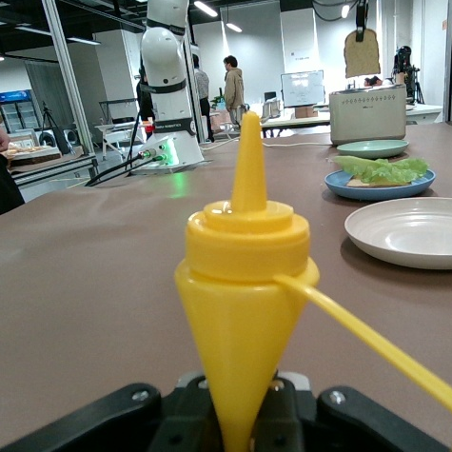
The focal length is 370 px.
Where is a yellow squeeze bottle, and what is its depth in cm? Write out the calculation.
Position in the image: (245, 240)
Endpoints: (185, 259), (302, 308)
Apparent size = sqrt((302 - 185)^2 + (308 - 259)^2) = 127 px
Real size: about 3.8 cm
Depth = focal length * real size / apparent size = 370 * 3.8 / 127 = 11.1 cm
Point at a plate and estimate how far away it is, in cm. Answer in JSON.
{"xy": [429, 232], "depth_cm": 45.4}
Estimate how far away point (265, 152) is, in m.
1.277
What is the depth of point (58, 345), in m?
0.311
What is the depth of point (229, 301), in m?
0.101
